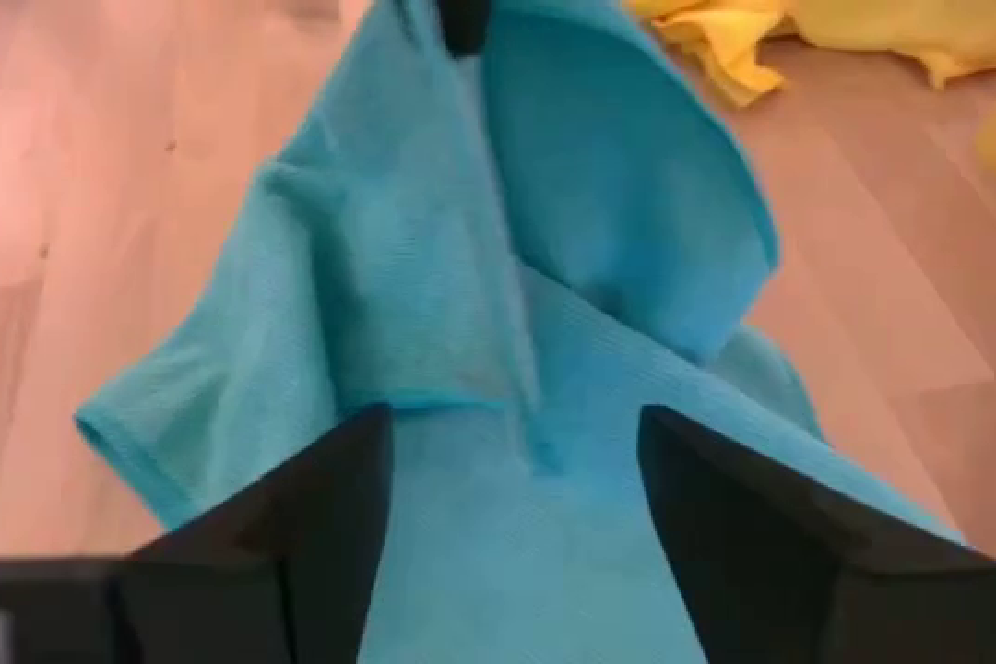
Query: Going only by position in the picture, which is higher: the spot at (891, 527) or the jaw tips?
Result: the jaw tips
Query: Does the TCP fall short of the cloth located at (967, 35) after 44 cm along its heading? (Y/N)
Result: N
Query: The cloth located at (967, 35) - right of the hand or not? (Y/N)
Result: Y
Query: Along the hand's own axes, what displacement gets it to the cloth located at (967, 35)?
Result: right by 23.7 cm; up by 9.0 cm; forward by 23.6 cm
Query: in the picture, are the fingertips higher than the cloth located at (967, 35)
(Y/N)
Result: N
